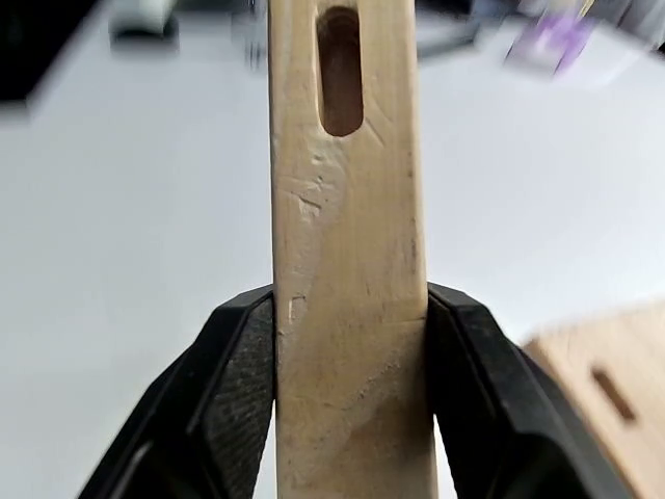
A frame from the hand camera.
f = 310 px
| depth to the leg @ (x=347, y=209) (cm) | 8.0 |
| the spot at (x=418, y=172) depth (cm) | 8.1 |
| depth to the spot at (x=365, y=464) (cm) | 7.6 |
| lens-to-spot at (x=373, y=264) distance (cm) | 7.8 |
| camera-to-spot at (x=560, y=346) distance (cm) | 20.1 |
| depth reading for the spot at (x=417, y=429) (cm) | 7.6 |
